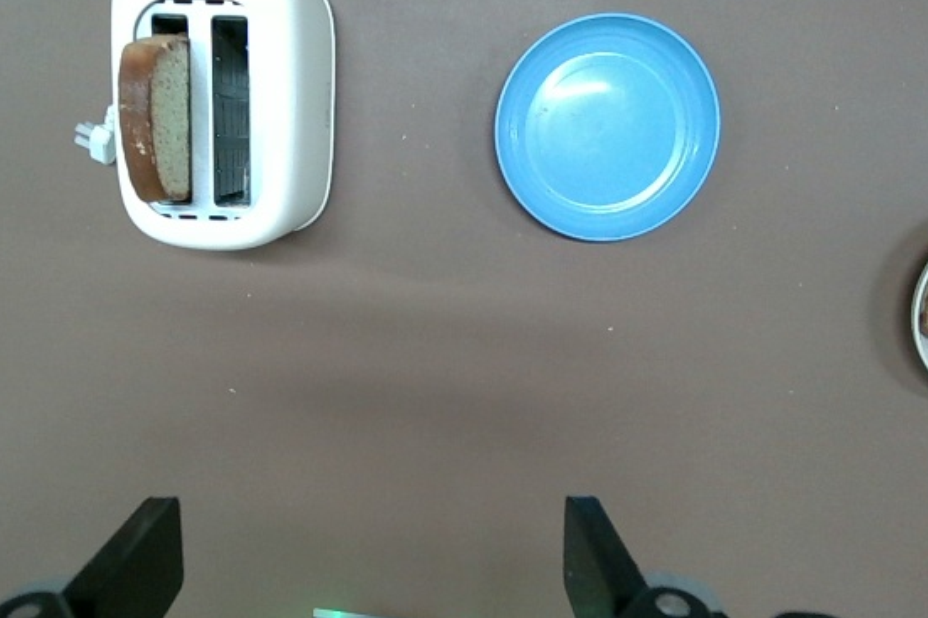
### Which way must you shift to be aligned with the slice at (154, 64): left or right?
left

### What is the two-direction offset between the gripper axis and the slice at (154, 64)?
14.8 centimetres to the left / 16.2 centimetres up

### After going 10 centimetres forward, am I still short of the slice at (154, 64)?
Yes

